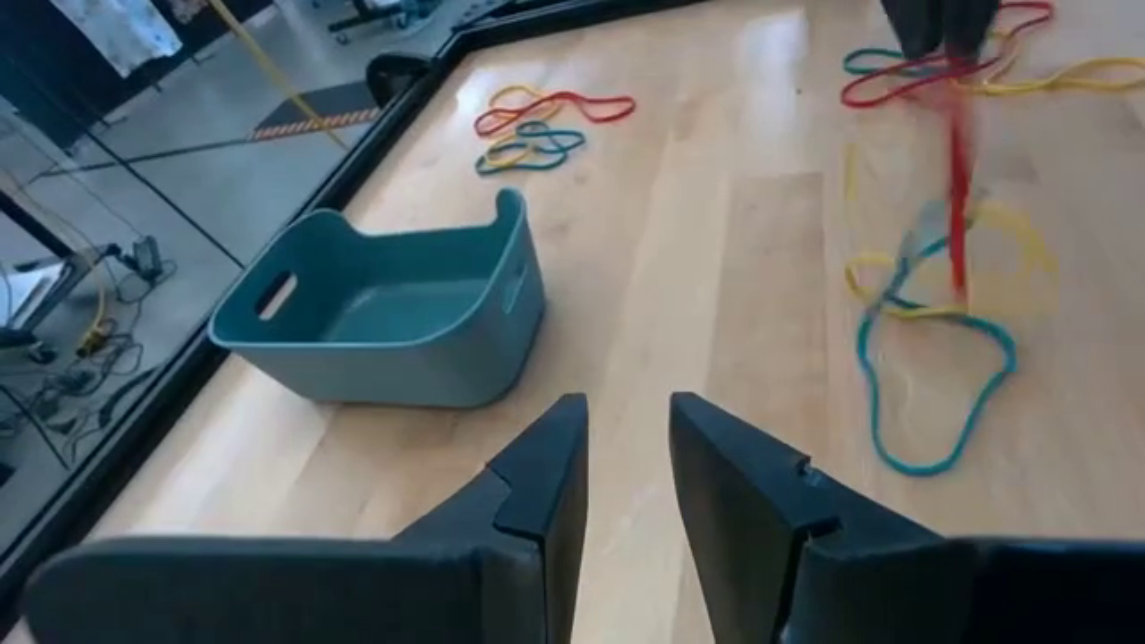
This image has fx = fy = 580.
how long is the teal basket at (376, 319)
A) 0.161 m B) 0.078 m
A
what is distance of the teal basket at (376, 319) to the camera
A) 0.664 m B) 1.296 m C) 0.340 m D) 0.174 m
C
